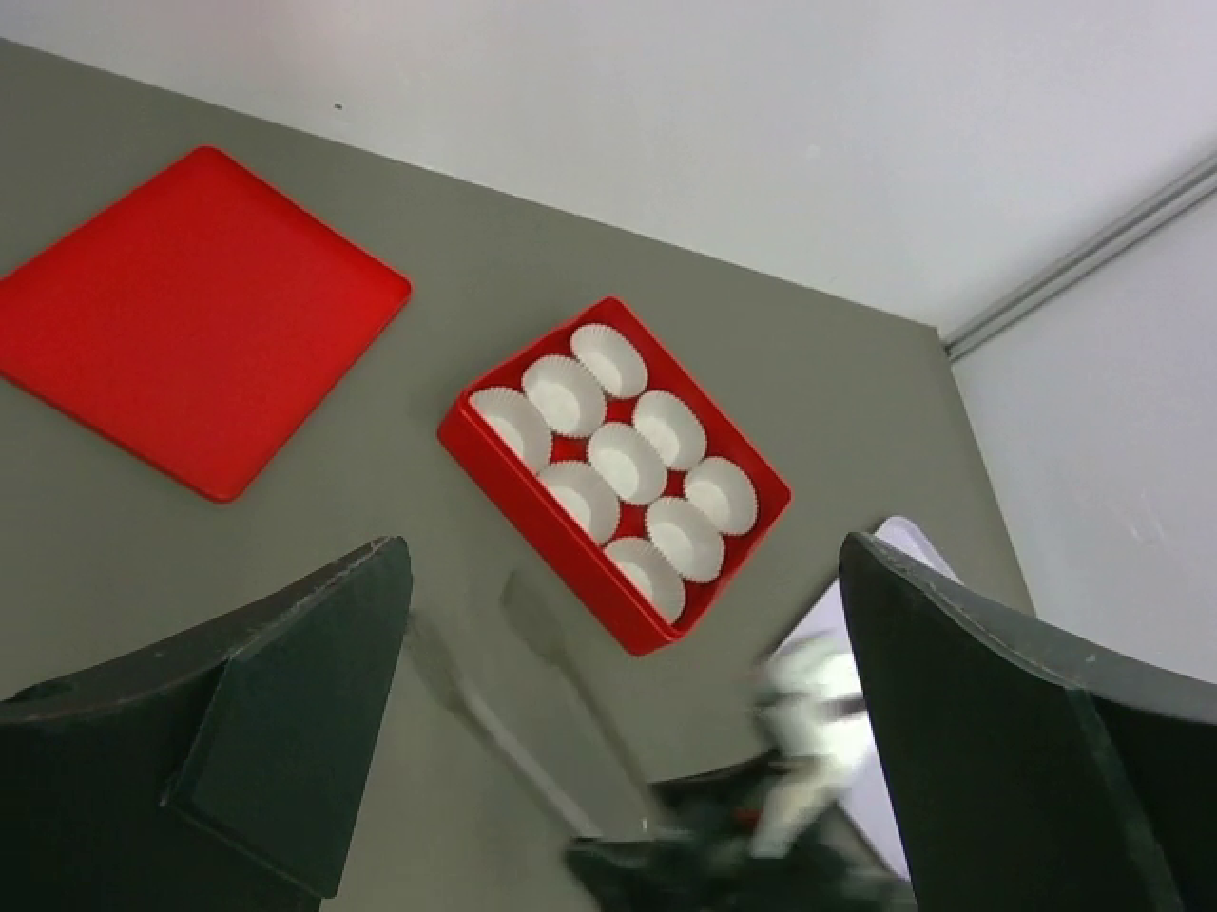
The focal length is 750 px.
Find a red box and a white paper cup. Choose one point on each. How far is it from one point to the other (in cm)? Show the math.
Red box: pixel (594, 578), depth: about 55.7 cm
White paper cup: pixel (563, 390), depth: about 64.0 cm
Gap in the image plane: about 15.1 cm
Depth gap = 64.0 - 55.7 = 8.3 cm
Straight-line distance = sqrt(gap in the image plane^2 + depth gap^2) = sqrt(15.1^2 + 8.3^2) = 17.2 cm
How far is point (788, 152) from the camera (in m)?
0.741
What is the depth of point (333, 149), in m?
0.665
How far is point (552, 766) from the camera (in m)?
0.519
